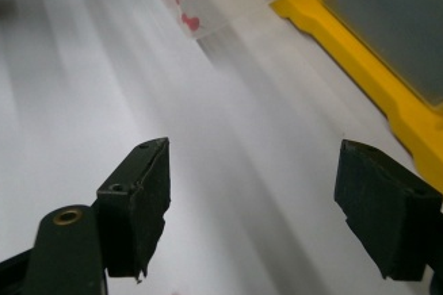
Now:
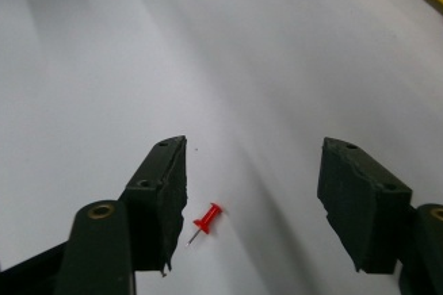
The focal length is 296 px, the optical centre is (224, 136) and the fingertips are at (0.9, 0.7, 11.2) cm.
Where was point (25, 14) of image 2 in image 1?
[5, 87]
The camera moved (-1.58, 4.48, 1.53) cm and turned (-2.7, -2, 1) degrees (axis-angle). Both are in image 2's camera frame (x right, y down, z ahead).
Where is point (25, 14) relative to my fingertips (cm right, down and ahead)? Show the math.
Same point in image 1: (5, 87)
Lens distortion: small
Without the rotation = (5, 87) rotated by (2.7, 2, -1) degrees = (18, 78)
Parallax in y = 78 − 14 = 64 px
Pixels from centre = 78 − 136 = -58 px
Depth = (focal length × move down − pixels from centre × move ahead) ÷ parallax = (296 × 4.48 − (-58) × 1.53) ÷ 64 = (1326.08 − (-88.74)) ÷ 64 = 1414.82 ÷ 64 = 22.1 cm
Right of the camera ≈ -15.1 cm
Down from the camera ≈ -9.3 cm
Offset = (right, down, depth) − fingertips = (-15.1, -9.3, 22.1) − (0.9, 0.7, 11.2) = (-16.0, -10.0, 10.9) cm
Between the fingers? no
